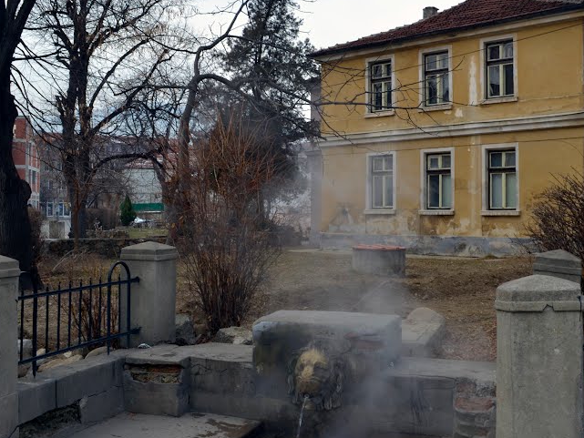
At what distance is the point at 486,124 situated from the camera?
63.7 ft

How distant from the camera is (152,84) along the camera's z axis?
12.4 meters

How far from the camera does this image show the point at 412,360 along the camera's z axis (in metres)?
6.09

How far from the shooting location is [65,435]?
5.52m

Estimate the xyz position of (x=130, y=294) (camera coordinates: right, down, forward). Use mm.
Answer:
(-1665, 783, 6797)

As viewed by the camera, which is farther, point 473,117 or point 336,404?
point 473,117

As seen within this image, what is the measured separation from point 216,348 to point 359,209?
51.5 feet

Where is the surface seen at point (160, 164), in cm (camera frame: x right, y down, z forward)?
(-190, -80, 948)

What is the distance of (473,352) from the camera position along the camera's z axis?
6.92 meters

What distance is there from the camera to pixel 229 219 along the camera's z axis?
802 cm

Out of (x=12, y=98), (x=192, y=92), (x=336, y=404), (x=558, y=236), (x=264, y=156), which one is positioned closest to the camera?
(x=336, y=404)

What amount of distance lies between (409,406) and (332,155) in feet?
56.9

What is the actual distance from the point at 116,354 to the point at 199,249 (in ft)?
6.36

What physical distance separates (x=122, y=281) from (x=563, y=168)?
588 inches

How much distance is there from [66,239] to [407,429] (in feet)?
53.2

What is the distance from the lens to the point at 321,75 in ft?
28.6

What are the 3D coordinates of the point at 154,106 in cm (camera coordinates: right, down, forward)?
(-298, -246, 1417)

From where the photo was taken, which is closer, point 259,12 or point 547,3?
point 259,12

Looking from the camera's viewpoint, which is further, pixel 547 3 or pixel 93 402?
pixel 547 3

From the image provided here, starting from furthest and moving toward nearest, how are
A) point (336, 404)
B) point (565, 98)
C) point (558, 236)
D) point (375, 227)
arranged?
point (375, 227) → point (565, 98) → point (558, 236) → point (336, 404)

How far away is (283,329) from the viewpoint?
593cm

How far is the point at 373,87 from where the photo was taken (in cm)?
2165

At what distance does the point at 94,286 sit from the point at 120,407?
1220 mm
